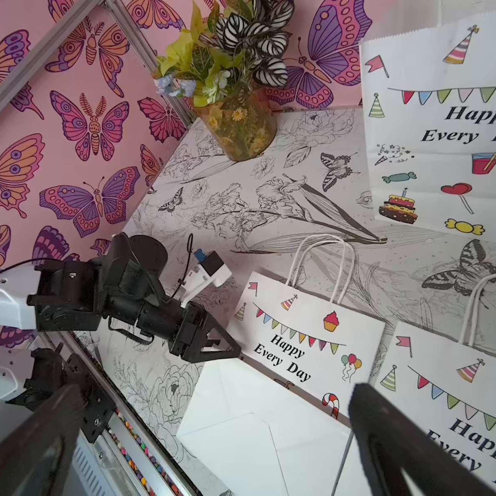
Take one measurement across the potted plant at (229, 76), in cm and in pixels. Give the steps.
Real size: about 23.6 cm
Opposite edges: (159, 69), (286, 82)
Size in pixels = sqrt((286 - 159)^2 + (82 - 69)^2) = 128 px
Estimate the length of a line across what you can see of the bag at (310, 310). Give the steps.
Real size: about 22.1 cm
Opposite edges: (252, 272), (375, 354)
Size in pixels = sqrt((375 - 252)^2 + (354 - 272)^2) = 148 px
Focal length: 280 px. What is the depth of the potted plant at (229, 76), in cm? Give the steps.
Distance = focal length * real size / size in pixels = 280 * 23.6 / 128 = 51.6 cm
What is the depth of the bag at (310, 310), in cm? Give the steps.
Distance = focal length * real size / size in pixels = 280 * 22.1 / 148 = 41.8 cm
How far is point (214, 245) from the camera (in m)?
0.605
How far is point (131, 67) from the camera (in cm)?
81.5
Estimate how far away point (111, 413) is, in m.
0.526
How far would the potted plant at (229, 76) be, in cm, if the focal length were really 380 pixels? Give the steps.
Distance = focal length * real size / size in pixels = 380 * 23.6 / 128 = 70.1 cm
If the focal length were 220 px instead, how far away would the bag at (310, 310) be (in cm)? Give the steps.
Distance = focal length * real size / size in pixels = 220 * 22.1 / 148 = 32.9 cm
